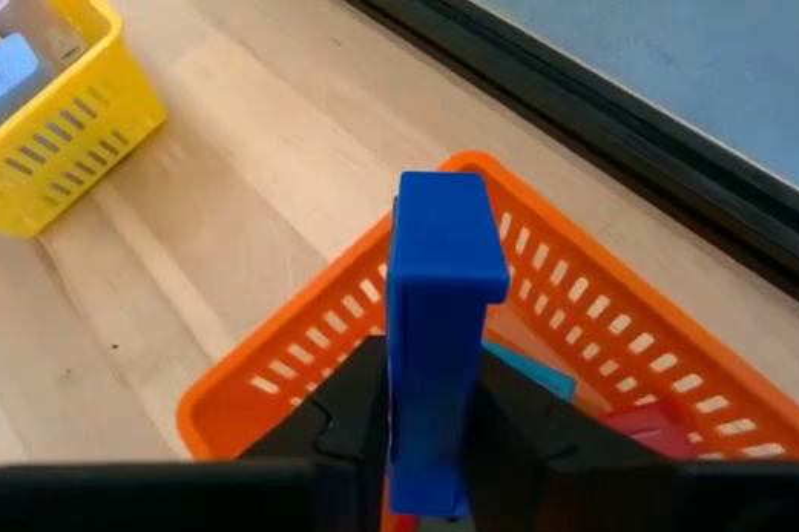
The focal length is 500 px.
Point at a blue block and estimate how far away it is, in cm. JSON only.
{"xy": [447, 269], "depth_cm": 6.9}
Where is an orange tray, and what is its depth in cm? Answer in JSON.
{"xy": [583, 316], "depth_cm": 14.4}
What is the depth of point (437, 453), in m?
0.090
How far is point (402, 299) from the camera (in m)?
0.071
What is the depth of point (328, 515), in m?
0.043
